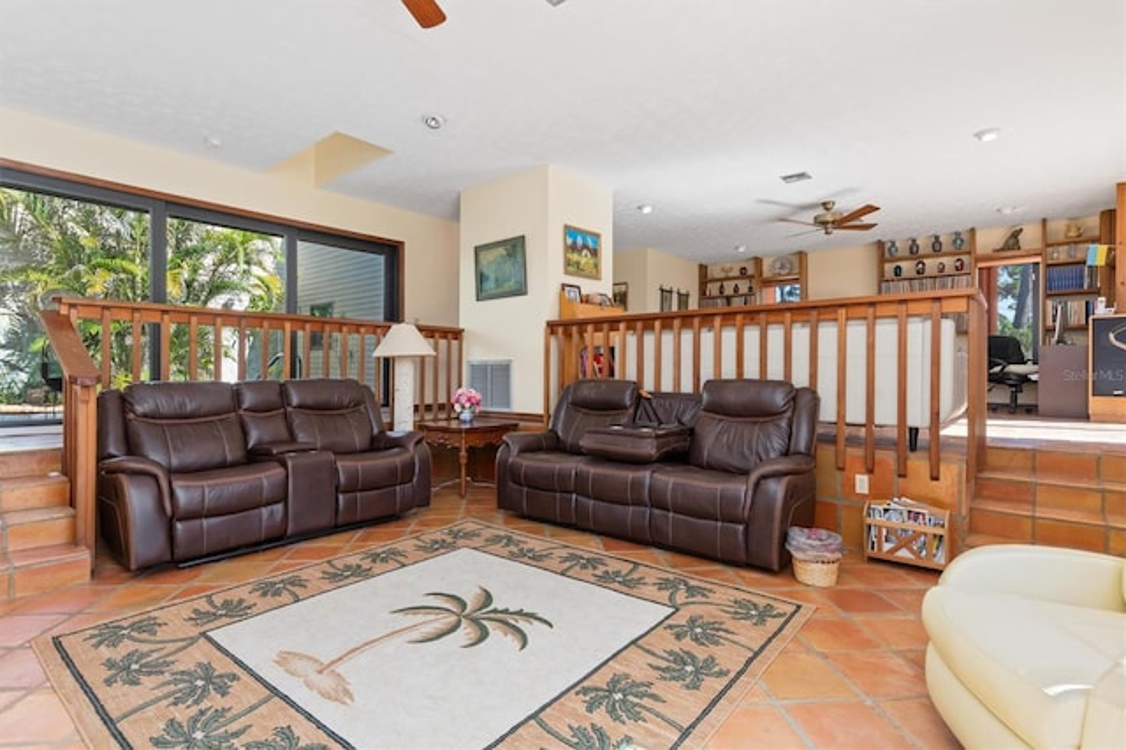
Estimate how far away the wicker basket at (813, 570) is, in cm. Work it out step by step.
Endpoints: (792, 571), (839, 572)
True span ≈ 23.1 cm
Apparent span = √((839 - 792)² + (572 - 571)²) = 47 px
Focal length ≈ 560 px
Distance from the camera = focal length × true span / apparent span = 560 × 23.1 / 47 = 275.2 cm
